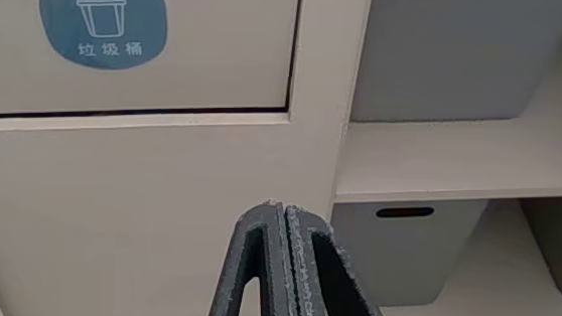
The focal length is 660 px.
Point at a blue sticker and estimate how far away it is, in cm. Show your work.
Position in the image: (102, 7)
Opposite edges: (41, 18), (166, 18)
Size in the image = 166 - 41 = 125 px
Physical size: about 9.8 cm
Distance = focal length * physical size / size in the image = 660 * 9.8 / 125 = 51.7 cm
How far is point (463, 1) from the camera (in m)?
0.63
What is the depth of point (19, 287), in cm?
77.6
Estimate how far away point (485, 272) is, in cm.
113.5
